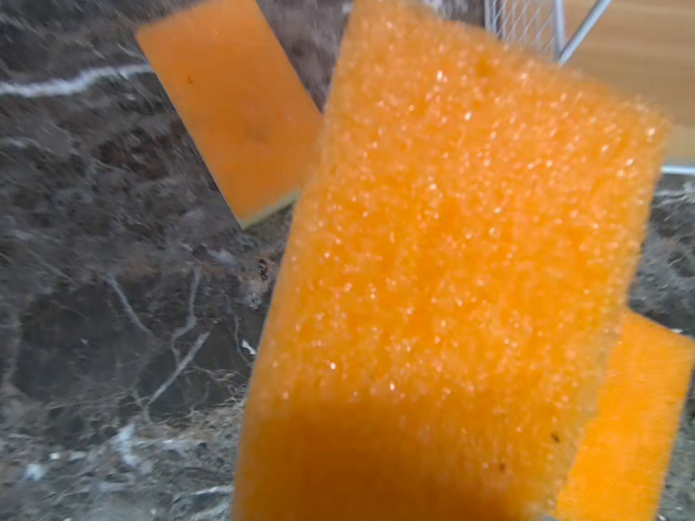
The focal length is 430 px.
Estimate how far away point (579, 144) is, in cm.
8.3
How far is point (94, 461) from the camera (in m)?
0.217
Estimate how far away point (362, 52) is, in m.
0.082
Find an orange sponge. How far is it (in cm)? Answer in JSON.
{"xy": [443, 324], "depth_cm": 7.5}
